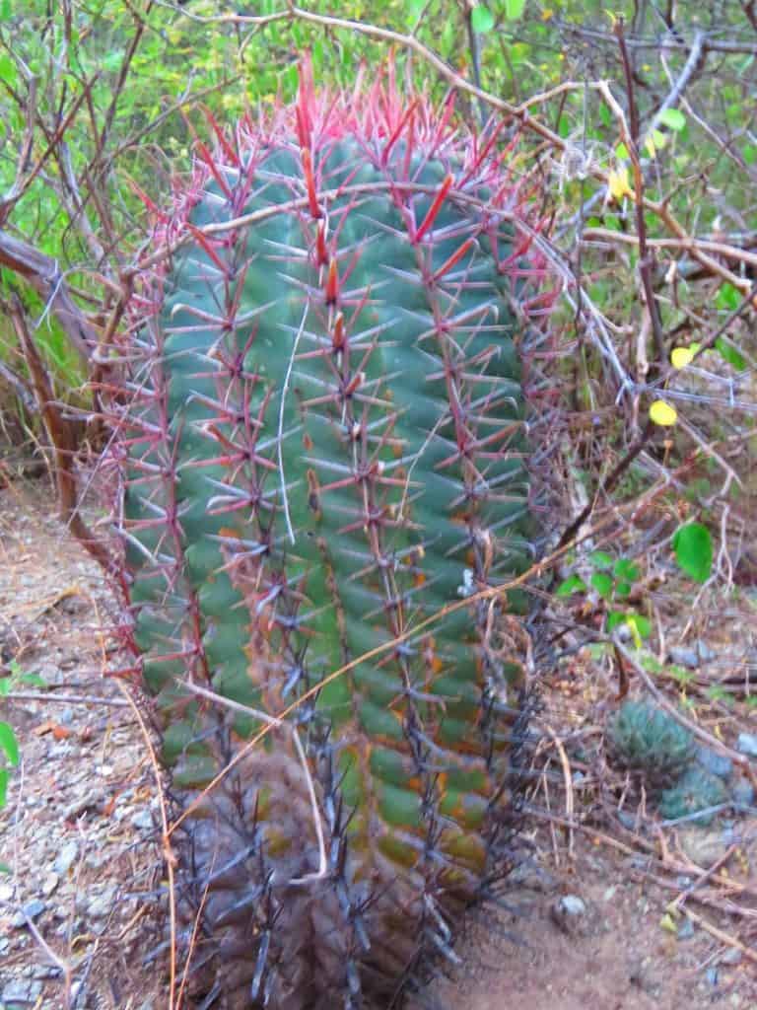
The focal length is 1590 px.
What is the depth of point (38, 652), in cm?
136.9
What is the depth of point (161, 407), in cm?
90.6
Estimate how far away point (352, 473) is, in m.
0.88
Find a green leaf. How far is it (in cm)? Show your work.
Pixel: (694, 550)
Edges: (687, 523), (701, 581)
Apparent size = sqrt((701 - 687)**2 + (581 - 523)**2) = 60 px
Actual size ~ 3.8 cm
Distance = focal length * actual size / apparent size = 1590 * 3.8 / 60 = 100.7 cm
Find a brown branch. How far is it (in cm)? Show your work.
Pixel: (639, 202)
Edges: (621, 17), (657, 363)
Apparent size = sqrt((657 - 621)**2 + (363 - 17)**2) = 348 px
Actual size ~ 21.8 cm
Distance = focal length * actual size / apparent size = 1590 * 21.8 / 348 = 99.6 cm
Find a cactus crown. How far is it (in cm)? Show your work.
Pixel: (650, 743)
Edges: (617, 713), (682, 769)
Apparent size = sqrt((682 - 617)**2 + (769 - 713)**2) = 86 px
Actual size ~ 6.7 cm
Distance = focal length * actual size / apparent size = 1590 * 6.7 / 86 = 123.9 cm
